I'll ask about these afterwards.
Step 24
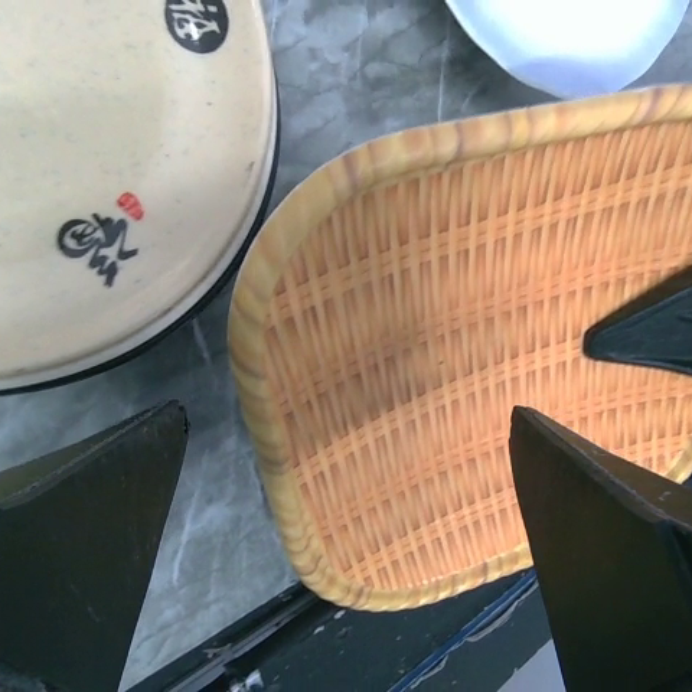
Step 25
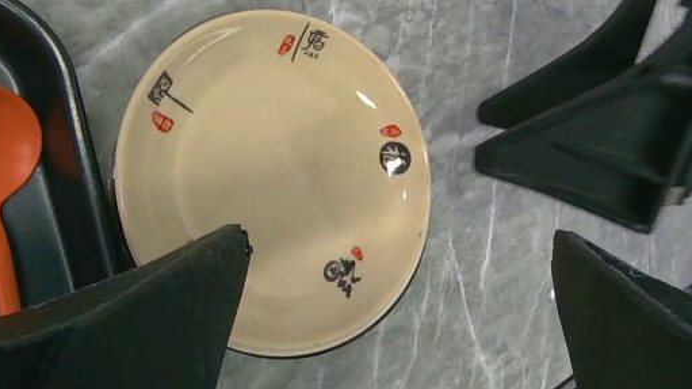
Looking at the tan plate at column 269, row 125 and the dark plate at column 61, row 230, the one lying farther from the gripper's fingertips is the dark plate.
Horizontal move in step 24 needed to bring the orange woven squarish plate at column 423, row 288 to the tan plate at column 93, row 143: left.
